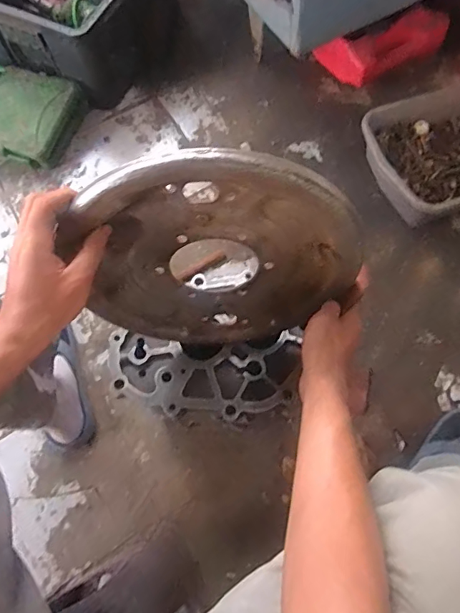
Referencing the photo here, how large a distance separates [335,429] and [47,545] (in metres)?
0.611

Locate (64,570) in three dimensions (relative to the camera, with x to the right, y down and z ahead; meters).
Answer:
(-0.252, 0.399, 0.787)

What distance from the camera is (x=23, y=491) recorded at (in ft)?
2.704

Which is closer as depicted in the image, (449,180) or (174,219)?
(174,219)

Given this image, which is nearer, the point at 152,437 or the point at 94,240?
the point at 94,240

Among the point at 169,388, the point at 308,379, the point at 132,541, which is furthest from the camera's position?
the point at 132,541

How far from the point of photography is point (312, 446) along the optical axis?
1.290 feet

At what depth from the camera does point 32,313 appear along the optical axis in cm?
39.5

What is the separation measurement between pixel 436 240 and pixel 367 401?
0.361m

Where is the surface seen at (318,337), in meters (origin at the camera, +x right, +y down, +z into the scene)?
(0.090, 0.030, 0.473)

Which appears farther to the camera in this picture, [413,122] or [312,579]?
[413,122]

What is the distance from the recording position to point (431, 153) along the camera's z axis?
0.915 meters

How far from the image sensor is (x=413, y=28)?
103.1 centimetres

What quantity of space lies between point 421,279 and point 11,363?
0.763 m

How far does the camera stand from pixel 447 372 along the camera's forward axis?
844mm

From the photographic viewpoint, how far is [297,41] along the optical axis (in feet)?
2.867

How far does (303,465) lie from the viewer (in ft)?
1.261

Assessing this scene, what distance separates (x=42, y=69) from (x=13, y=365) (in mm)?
947

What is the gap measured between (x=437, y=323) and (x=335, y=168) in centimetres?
40.1

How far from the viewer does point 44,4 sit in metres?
1.064

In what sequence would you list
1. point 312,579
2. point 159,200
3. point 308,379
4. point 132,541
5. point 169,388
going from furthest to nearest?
point 132,541, point 169,388, point 308,379, point 159,200, point 312,579

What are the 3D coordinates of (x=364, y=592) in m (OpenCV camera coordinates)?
(0.078, 0.163, 0.286)

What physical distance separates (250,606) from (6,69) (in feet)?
3.820
